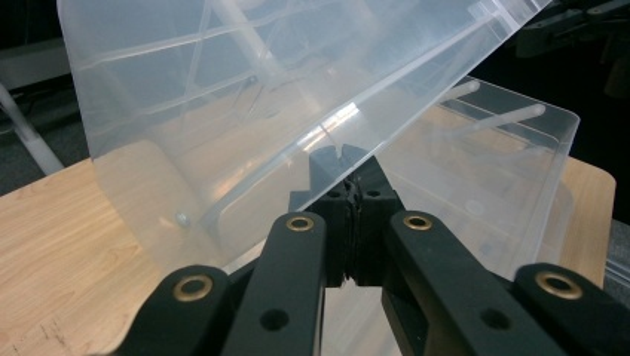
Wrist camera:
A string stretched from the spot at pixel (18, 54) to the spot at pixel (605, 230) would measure 73.8 in.
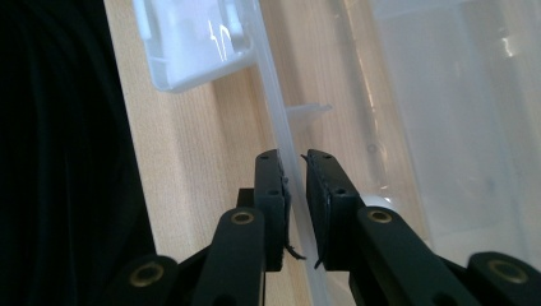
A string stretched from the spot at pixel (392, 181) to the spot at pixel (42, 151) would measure 9.4 in.
